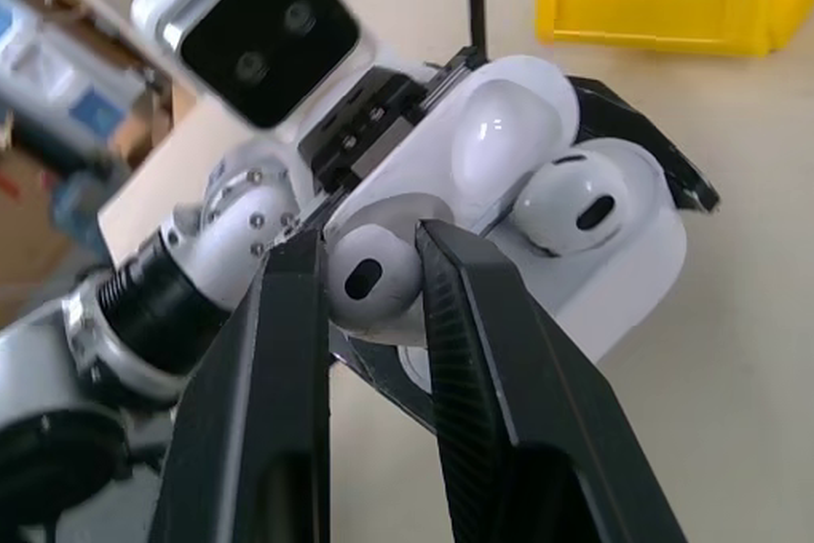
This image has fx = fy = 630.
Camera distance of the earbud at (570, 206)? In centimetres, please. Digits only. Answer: 11.7
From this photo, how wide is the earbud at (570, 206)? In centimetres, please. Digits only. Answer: 2.1
